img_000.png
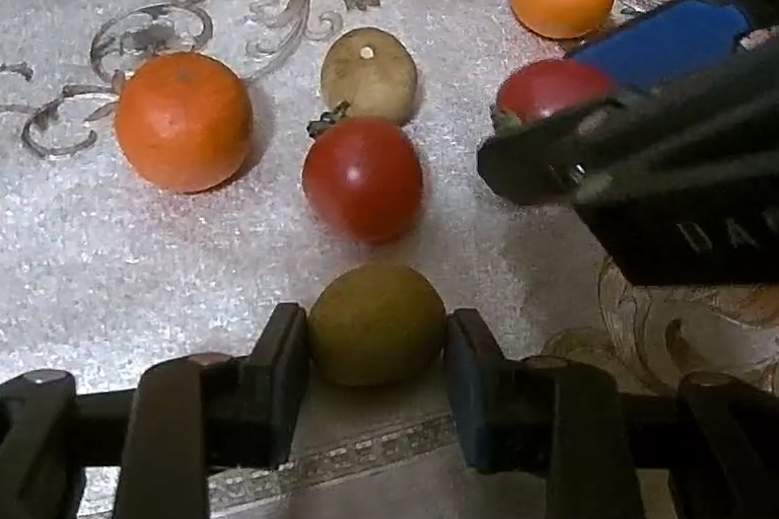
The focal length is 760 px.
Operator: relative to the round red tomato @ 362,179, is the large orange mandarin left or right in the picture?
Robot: Left.
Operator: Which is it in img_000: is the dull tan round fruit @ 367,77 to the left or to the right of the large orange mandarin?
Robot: Right.
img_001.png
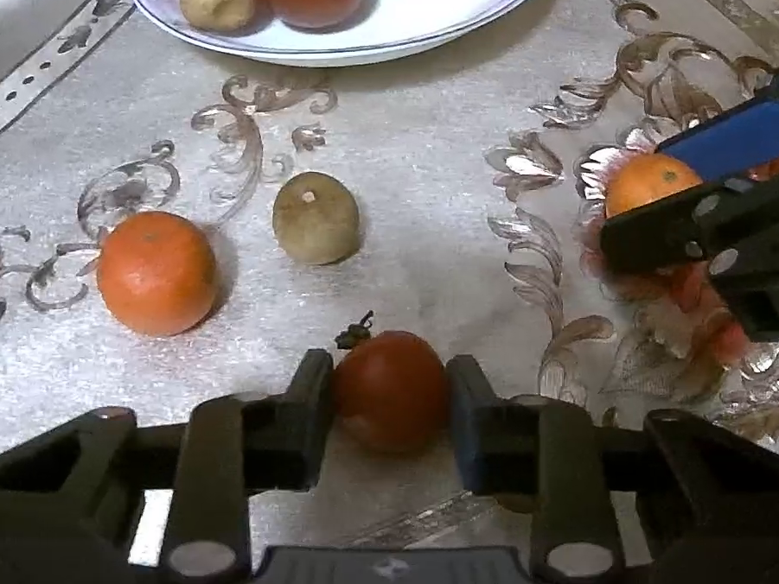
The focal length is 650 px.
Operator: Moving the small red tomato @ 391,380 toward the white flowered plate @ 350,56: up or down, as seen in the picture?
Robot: Up.
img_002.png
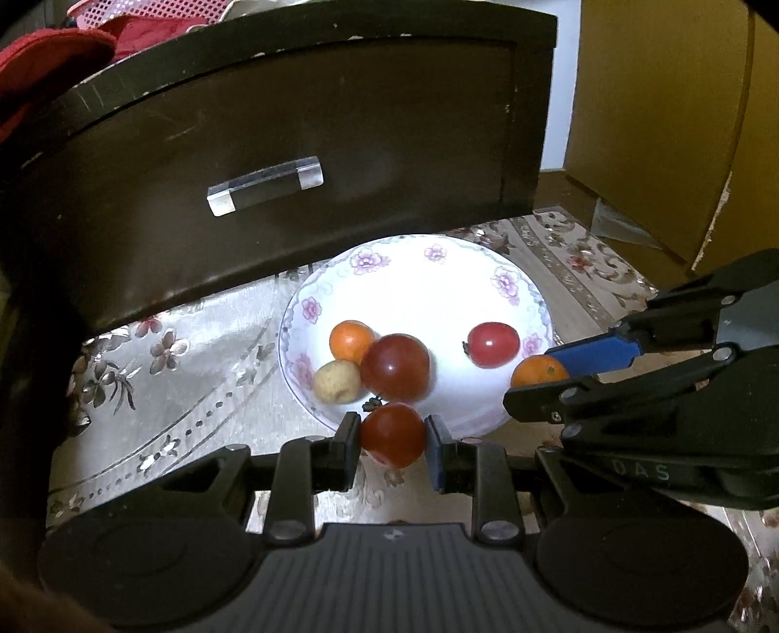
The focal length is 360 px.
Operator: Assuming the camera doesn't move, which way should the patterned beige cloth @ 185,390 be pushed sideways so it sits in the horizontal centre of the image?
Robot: Right.
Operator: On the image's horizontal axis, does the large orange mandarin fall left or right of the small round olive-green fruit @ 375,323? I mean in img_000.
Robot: Left.
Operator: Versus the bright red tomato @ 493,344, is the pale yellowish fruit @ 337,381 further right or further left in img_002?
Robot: Left.
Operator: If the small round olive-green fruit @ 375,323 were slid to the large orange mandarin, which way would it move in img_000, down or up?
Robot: Up.
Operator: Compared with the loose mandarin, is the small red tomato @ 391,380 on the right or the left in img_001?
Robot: Right.
